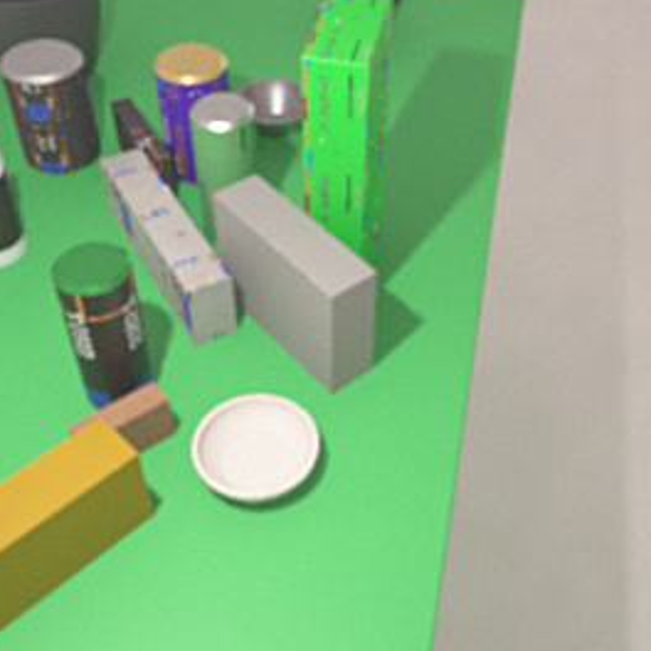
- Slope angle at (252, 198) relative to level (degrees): 0
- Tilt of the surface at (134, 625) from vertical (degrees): 90
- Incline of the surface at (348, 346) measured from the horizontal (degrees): 90
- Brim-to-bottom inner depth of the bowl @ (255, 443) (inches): 0.8
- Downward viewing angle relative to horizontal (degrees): 47
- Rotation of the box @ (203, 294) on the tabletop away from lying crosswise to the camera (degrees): 61
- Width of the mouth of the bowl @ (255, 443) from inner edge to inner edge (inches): 3.2
